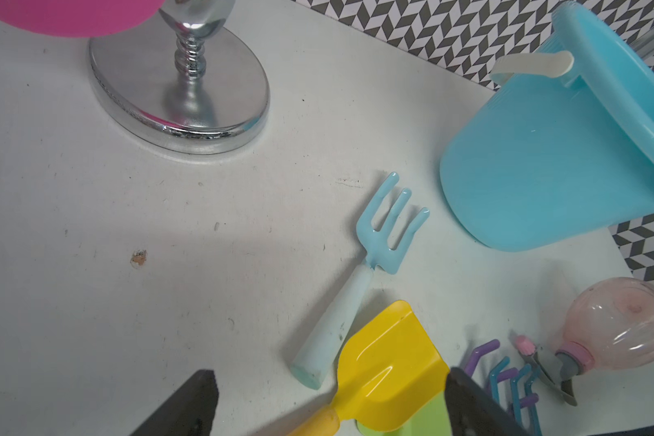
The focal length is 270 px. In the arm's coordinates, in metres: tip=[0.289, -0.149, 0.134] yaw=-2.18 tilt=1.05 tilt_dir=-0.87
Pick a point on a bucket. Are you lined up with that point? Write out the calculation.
Bucket: at (563, 162)
Going straight down, the gripper lands at: (241, 377)
Gap right in the image ≈ 0.230 m
Gap up in the image ≈ 0.153 m
Image right, in the arm's axes = (cos(yaw), sin(yaw)) = (cos(-2.18), sin(-2.18)) = (-0.572, -0.820)
Image up, in the arm's axes = (-sin(yaw), cos(yaw)) = (0.820, -0.572)
Move = gap right · image right + gap up · image up = 0.230 · (-0.572, -0.820) + 0.153 · (0.820, -0.572) = (-0.006, -0.276) m
Goal = tip + move = (0.289, -0.149) + (-0.006, -0.276) = (0.283, -0.425) m
Length of the move = √((-0.006)² + (-0.276)²) = 0.276 m
Lined up (within 0.02 m)? 0.276 ≥ 0.02, so no
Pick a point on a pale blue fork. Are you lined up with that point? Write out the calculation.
Pale blue fork: at (312, 362)
Going straight down, the gripper lands at: (241, 377)
Gap right in the image ≈ 0.045 m
Gap up in the image ≈ 0.009 m
Image right, in the arm's axes = (cos(yaw), sin(yaw)) = (cos(-2.18), sin(-2.18)) = (-0.572, -0.820)
Image up, in the arm's axes = (-sin(yaw), cos(yaw)) = (0.820, -0.572)
Move = gap right · image right + gap up · image up = 0.045 · (-0.572, -0.820) + 0.009 · (0.820, -0.572) = (-0.018, -0.042) m
Goal = tip + move = (0.289, -0.149) + (-0.018, -0.042) = (0.271, -0.191) m
Length of the move = √((-0.018)² + (-0.042)²) = 0.046 m
Lined up (within 0.02 m)? 0.046 ≥ 0.02, so no
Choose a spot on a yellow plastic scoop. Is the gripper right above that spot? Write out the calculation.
Yellow plastic scoop: at (394, 369)
Going straight down, the gripper lands at: (241, 377)
Gap right in the image ≈ 0.118 m
Gap up in the image ≈ 0.007 m
Image right, in the arm's axes = (cos(yaw), sin(yaw)) = (cos(-2.18), sin(-2.18)) = (-0.572, -0.820)
Image up, in the arm's axes = (-sin(yaw), cos(yaw)) = (0.820, -0.572)
Move = gap right · image right + gap up · image up = 0.118 · (-0.572, -0.820) + 0.007 · (0.820, -0.572) = (-0.062, -0.101) m
Goal = tip + move = (0.289, -0.149) + (-0.062, -0.101) = (0.227, -0.250) m
Length of the move = √((-0.062)² + (-0.101)²) = 0.119 m
Lined up (within 0.02 m)? 0.119 ≥ 0.02, so no
